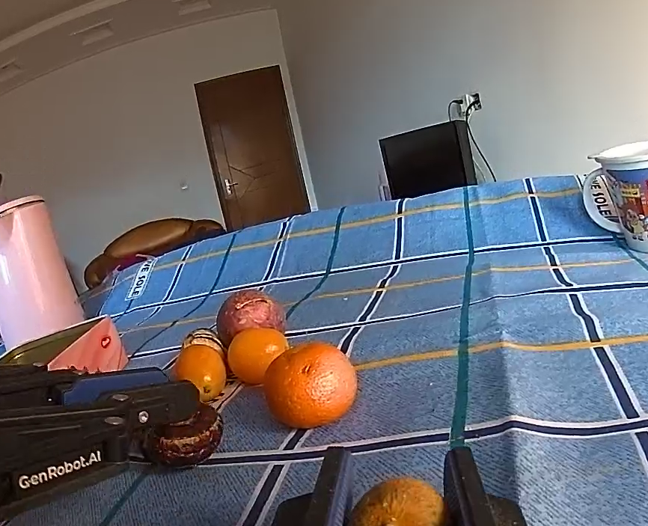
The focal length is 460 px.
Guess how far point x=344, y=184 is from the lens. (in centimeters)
372.5 centimeters
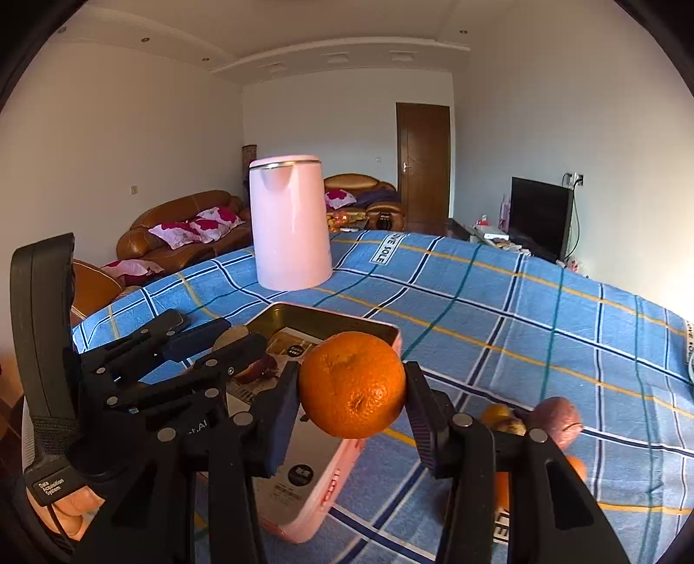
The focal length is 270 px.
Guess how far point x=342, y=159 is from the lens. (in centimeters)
382.5 centimeters
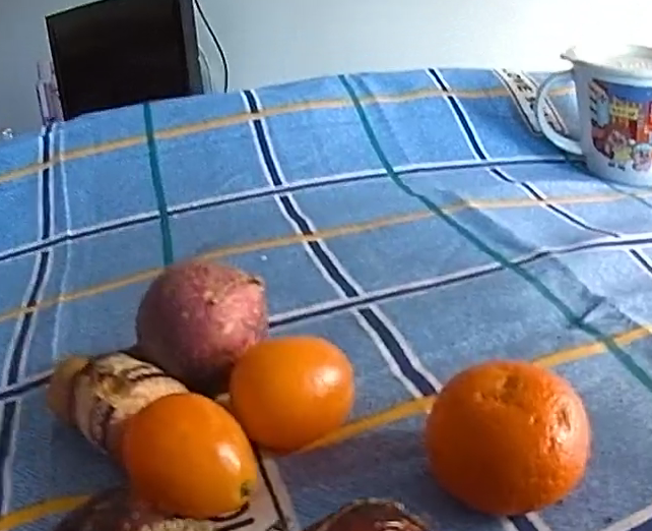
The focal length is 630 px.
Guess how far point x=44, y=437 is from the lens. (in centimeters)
20.5 centimeters
